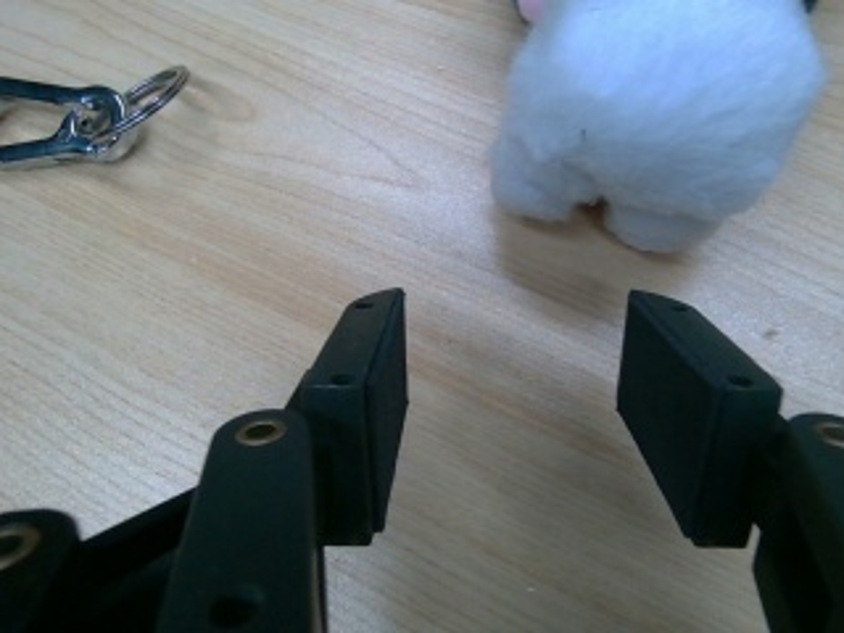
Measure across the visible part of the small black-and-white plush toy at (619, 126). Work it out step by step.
True size ≈ 5.0 cm
Opposite edges: (502, 126), (800, 126)
Size in pixels = 800 - 502 = 298 px
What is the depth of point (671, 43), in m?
0.084
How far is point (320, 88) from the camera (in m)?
0.149
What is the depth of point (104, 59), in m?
0.158
